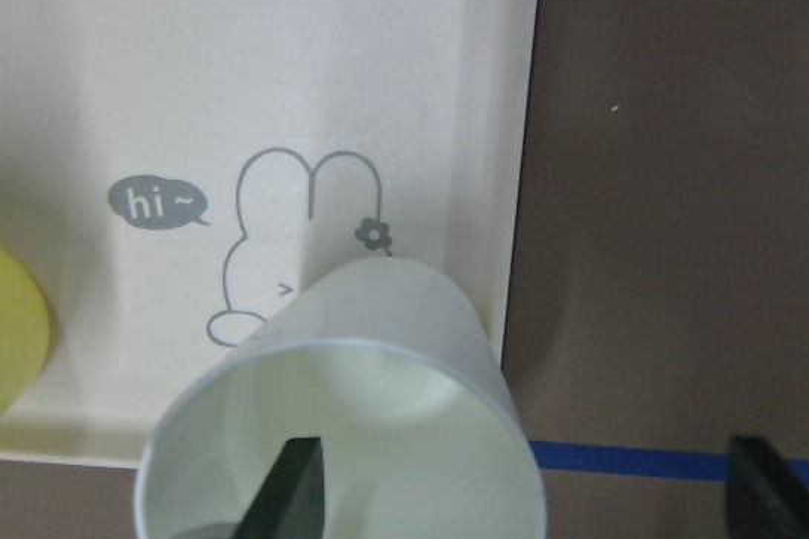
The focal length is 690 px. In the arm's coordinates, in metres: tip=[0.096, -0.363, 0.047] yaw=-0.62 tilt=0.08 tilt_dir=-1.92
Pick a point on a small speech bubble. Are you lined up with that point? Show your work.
Small speech bubble: at (150, 202)
Where the gripper would land: (532, 453)
Offset right in the picture: about -0.107 m
Offset up in the picture: about 0.052 m
Picture right, in the arm's axes = (cos(yaw), sin(yaw)) = (cos(-0.62), sin(-0.62)) = (0.814, -0.581)
Picture up, in the arm's axes = (-sin(yaw), cos(yaw)) = (0.581, 0.814)
Move = offset right * picture right + offset up * picture up = -0.107 * (0.814, -0.581) + 0.052 * (0.581, 0.814) = (-0.057, 0.104) m
Target = tip + move = (0.096, -0.363) + (-0.057, 0.104) = (0.039, -0.259) m
Length of the move = sqrt((-0.057)^2 + 0.104^2) = 0.119 m
Lined up (within 0.02 m)? 0.119 >= 0.02, so no
